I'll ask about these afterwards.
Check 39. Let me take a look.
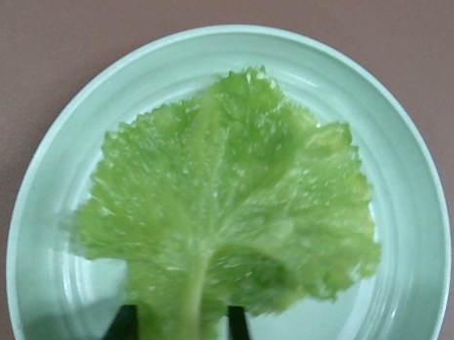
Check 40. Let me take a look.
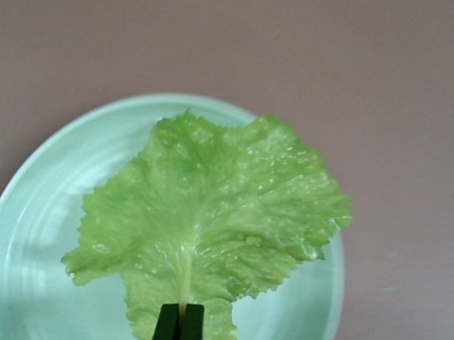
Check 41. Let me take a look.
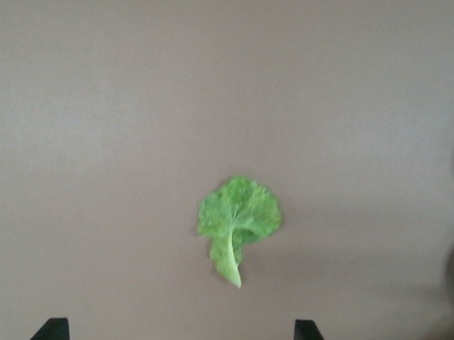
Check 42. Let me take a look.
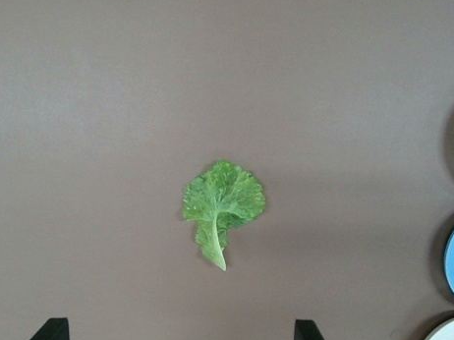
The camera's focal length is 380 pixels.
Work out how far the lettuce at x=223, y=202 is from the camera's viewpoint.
60.6 cm
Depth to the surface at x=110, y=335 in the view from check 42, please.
62.4 cm
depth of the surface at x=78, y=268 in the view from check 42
60.9 cm
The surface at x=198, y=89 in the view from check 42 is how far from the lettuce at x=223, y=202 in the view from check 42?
18.2 cm
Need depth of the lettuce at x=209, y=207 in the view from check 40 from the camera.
15.6 cm
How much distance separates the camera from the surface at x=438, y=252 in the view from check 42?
66.7 cm
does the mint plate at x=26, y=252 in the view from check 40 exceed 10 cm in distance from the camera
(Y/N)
Y
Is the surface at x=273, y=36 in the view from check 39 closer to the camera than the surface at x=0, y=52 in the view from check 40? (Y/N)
Y
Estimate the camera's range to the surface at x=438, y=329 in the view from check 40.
28.4 cm
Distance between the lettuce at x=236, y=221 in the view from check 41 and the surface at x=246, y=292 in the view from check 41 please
12.5 cm
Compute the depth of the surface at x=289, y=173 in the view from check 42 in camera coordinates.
63.1 cm
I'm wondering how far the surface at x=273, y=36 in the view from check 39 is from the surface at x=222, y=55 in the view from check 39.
2.3 cm
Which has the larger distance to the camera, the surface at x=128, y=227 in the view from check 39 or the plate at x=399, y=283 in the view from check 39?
the plate at x=399, y=283 in the view from check 39
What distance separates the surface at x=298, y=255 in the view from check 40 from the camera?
15.9 cm
